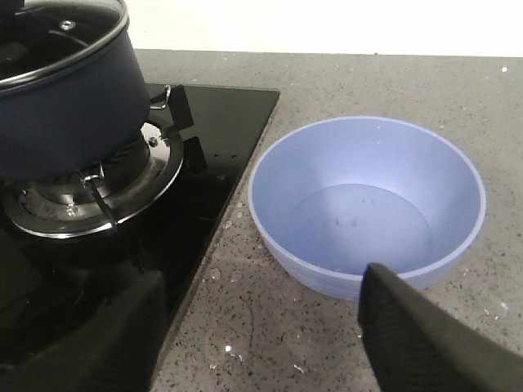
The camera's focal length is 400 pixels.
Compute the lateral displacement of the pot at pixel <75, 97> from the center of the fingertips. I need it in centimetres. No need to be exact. Left 13cm
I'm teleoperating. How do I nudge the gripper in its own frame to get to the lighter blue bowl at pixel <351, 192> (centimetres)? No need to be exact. Right 7cm, down 5cm and forward 20cm
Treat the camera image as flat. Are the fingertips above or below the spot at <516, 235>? Below
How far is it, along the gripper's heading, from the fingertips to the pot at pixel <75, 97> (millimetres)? 185mm
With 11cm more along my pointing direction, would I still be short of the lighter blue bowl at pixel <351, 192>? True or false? True
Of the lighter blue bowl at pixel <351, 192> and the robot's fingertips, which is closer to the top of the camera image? The lighter blue bowl at pixel <351, 192>
